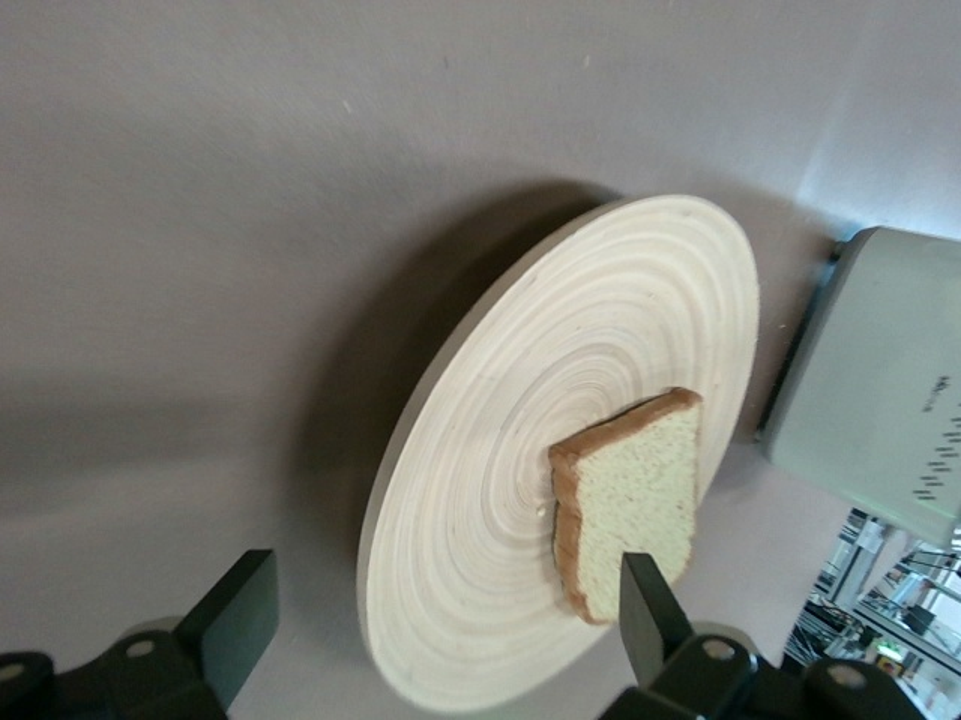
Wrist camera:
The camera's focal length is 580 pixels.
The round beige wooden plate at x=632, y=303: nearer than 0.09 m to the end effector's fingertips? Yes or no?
No
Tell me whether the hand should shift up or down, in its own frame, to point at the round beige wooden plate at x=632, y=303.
Up
